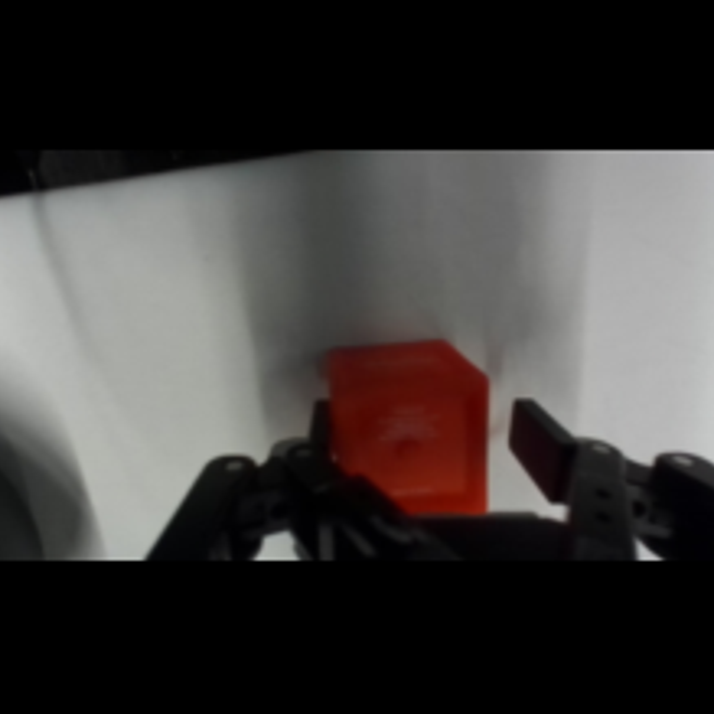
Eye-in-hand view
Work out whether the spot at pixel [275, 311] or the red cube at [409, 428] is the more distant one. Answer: spot at pixel [275, 311]
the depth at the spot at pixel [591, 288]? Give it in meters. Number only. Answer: 0.175
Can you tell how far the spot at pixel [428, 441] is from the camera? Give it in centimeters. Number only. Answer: 13.2
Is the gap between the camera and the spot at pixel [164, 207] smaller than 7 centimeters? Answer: no
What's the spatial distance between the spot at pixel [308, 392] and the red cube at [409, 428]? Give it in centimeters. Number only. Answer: 6.4
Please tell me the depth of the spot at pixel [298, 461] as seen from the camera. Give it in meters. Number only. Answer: 0.105
